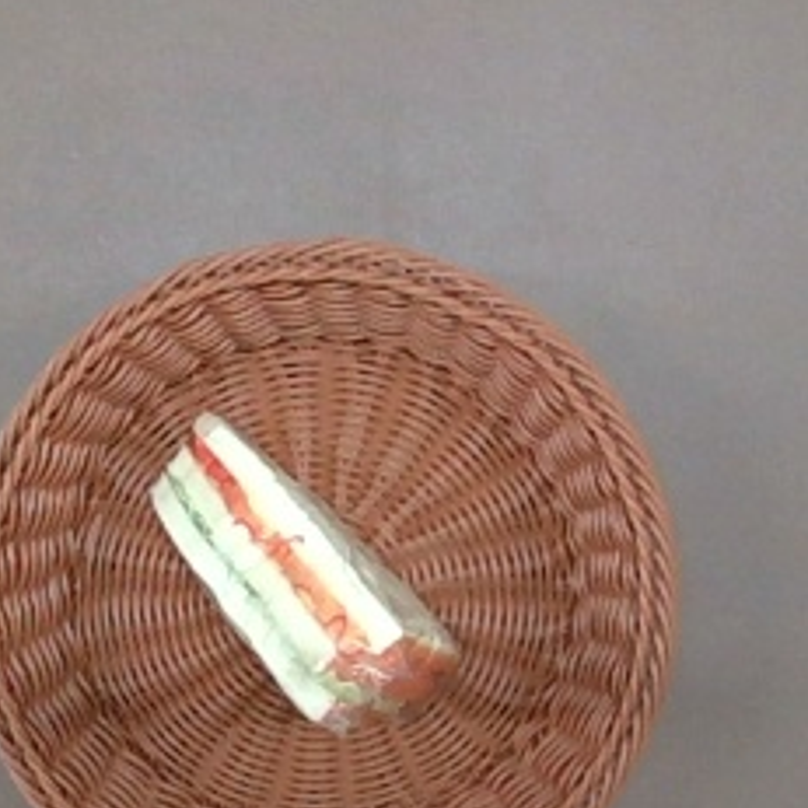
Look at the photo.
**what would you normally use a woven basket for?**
it's for holding or carrying things like food or small household items.

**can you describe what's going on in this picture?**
a round woven basket in a reddish-brown colour sits on a plain grey surface, with its left and bottom edges cut off by the frame. inside it is a wrapped sandwich with white bread and red and green layers of filling.

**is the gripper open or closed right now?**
can't tell, no gripper in view

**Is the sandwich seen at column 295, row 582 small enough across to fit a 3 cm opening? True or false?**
false

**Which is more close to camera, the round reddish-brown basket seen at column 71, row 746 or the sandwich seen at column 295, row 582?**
the sandwich

